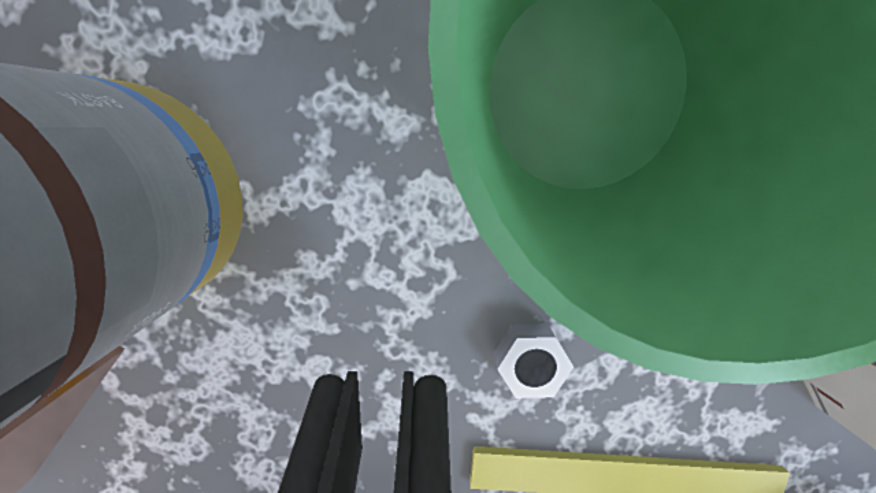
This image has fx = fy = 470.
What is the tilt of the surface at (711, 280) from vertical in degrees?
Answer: 9 deg
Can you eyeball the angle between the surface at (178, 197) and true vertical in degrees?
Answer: 0 deg
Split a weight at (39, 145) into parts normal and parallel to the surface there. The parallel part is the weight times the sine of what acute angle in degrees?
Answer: 90 deg
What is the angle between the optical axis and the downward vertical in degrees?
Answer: 14 deg
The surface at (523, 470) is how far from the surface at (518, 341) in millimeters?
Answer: 50 millimetres
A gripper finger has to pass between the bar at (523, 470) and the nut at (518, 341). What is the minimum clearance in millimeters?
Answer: 25 millimetres
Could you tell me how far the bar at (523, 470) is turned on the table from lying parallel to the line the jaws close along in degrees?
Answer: 4 deg
